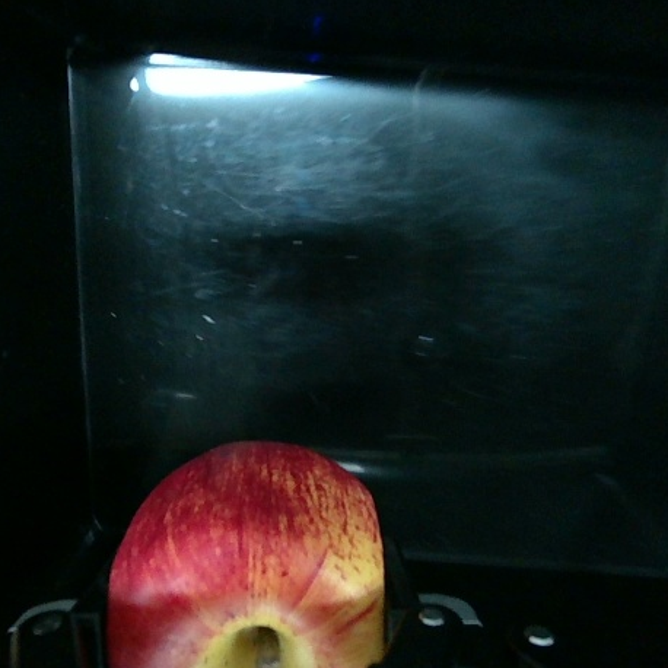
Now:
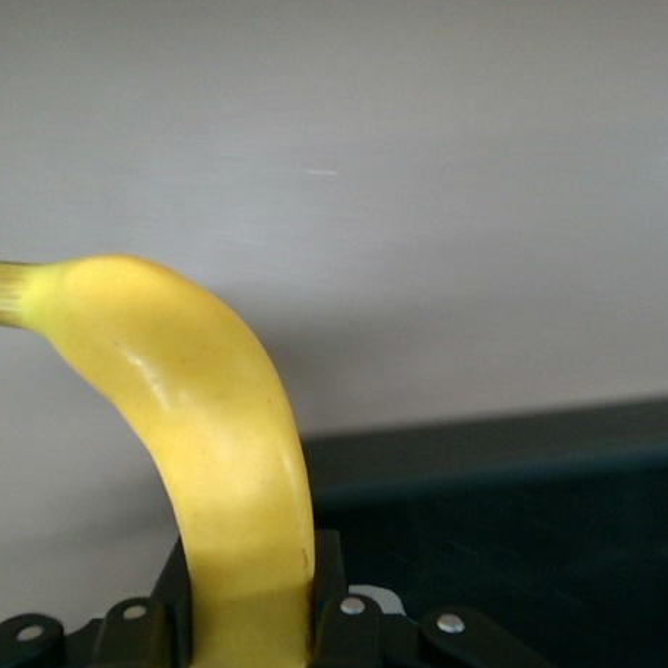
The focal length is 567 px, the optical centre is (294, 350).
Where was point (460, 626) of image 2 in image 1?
on the gripper
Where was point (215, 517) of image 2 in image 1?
moved
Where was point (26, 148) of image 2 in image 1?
out of view
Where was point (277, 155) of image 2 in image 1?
out of view
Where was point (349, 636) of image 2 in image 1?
on the gripper
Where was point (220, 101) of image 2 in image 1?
out of view
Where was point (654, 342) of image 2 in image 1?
out of view
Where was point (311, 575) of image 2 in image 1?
on the gripper
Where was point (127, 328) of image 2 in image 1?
out of view
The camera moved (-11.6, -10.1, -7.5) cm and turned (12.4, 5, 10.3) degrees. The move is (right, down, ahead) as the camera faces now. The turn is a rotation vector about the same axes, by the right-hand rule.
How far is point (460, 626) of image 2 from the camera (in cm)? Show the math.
Match in image 1: it moves with the camera, so can't triangulate
Depth by eye ~ 10.7 cm
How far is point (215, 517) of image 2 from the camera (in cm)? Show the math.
Match in image 1: it moved, so can't triangulate
Depth by eye ~ 12.6 cm
